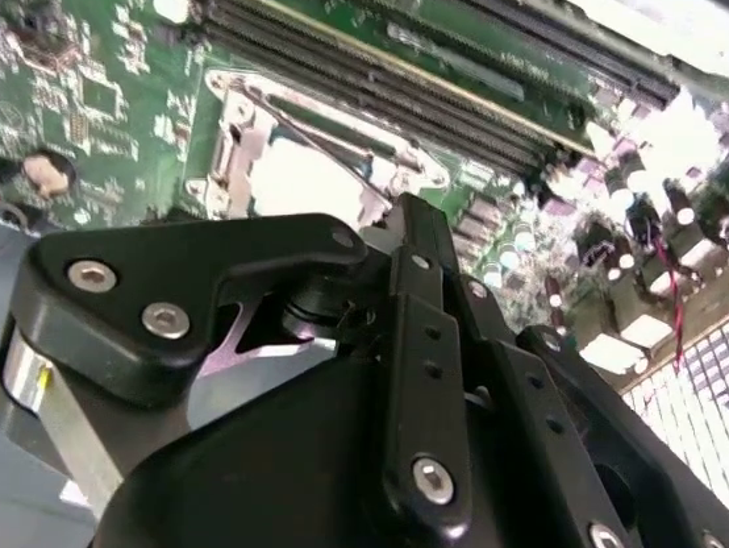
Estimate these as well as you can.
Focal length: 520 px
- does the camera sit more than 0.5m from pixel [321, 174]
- Nope
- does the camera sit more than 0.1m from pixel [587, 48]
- Yep
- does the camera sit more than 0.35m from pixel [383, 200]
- Nope
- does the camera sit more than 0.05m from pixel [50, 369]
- Yep
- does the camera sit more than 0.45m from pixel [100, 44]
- Nope
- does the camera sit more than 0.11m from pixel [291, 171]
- Yep
